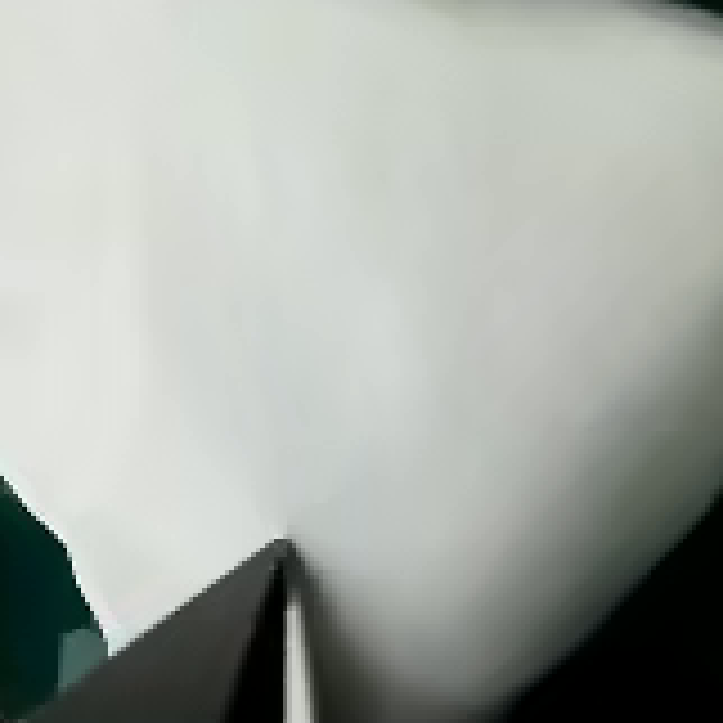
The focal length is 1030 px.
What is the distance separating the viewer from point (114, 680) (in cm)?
11.5

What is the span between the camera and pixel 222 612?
13.4 centimetres

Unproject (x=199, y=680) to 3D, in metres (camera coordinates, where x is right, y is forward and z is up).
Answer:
(-0.018, 0.115, -0.036)

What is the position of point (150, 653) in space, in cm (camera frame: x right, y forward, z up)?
(-2.5, 12.2, -3.5)

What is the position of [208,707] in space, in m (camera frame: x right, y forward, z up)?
(-0.017, 0.115, -0.039)

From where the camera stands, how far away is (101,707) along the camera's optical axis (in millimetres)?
108

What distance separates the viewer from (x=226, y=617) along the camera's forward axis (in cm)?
13.3

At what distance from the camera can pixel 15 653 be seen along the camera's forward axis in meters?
0.44

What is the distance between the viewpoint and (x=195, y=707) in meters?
0.11

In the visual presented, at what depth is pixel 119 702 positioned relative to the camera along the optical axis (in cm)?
10.9

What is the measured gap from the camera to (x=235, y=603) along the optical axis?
138 mm

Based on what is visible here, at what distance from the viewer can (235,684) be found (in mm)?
125
